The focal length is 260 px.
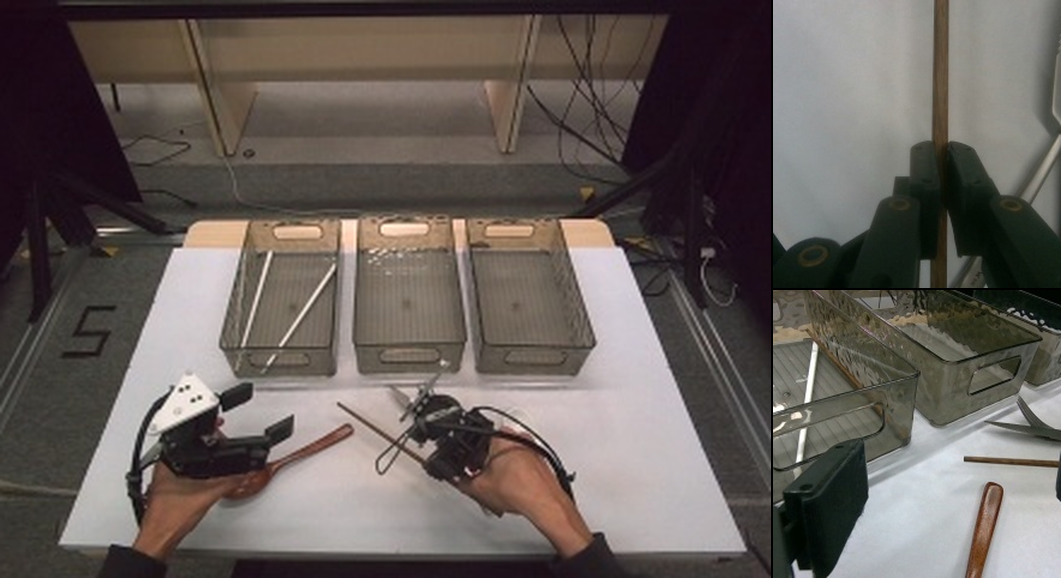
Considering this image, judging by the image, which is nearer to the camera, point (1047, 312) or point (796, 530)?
point (796, 530)

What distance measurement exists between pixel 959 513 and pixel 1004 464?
74mm

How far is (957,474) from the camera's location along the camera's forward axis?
0.757 ft

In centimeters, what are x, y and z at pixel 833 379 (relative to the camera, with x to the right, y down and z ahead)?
(-9.9, -6.6, 32.3)

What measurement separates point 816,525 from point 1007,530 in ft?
0.55

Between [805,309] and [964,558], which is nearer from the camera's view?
[964,558]

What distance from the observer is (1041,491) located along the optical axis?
0.22 meters

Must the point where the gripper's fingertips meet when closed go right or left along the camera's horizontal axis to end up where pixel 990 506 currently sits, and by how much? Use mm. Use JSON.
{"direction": "right", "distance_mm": 38}

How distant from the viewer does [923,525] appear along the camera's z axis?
0.629ft

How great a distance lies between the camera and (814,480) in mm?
69

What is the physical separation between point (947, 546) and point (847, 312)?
0.31m

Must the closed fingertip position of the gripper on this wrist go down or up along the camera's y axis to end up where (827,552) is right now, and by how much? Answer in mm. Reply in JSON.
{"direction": "down", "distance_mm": 22}

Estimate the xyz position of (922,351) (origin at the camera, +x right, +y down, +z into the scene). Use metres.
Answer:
(0.006, -0.076, 0.241)

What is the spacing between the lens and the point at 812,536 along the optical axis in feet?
0.21

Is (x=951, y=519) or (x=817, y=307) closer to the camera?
(x=951, y=519)

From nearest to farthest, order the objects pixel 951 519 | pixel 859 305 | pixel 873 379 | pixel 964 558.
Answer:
pixel 964 558
pixel 951 519
pixel 873 379
pixel 859 305

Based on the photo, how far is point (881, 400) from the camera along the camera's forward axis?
196mm

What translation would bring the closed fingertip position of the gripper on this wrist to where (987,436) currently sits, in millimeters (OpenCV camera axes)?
(54, -4, 160)

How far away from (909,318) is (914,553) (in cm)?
41.9

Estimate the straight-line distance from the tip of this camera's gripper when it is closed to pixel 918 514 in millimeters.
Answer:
103

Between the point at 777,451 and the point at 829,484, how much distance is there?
189 mm

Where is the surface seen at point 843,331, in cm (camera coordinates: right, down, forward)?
(-8.1, -11.4, 29.6)

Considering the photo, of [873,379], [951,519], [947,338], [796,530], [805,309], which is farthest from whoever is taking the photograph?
[947,338]

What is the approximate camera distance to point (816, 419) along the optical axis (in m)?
0.17

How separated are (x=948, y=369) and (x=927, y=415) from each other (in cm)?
6.6

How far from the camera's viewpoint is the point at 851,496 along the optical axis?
8.2 centimetres

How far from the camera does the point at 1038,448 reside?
0.26 meters
